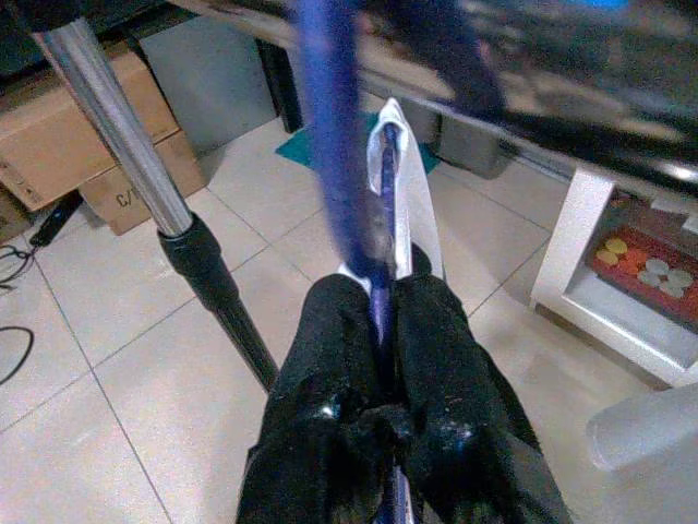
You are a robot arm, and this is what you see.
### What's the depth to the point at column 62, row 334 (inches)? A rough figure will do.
43 in

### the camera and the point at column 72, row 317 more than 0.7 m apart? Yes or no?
Yes

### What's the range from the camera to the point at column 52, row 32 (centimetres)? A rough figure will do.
16 cm

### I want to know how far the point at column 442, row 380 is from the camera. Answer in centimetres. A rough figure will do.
6 cm

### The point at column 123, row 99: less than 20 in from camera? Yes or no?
Yes

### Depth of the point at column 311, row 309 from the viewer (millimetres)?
81 mm

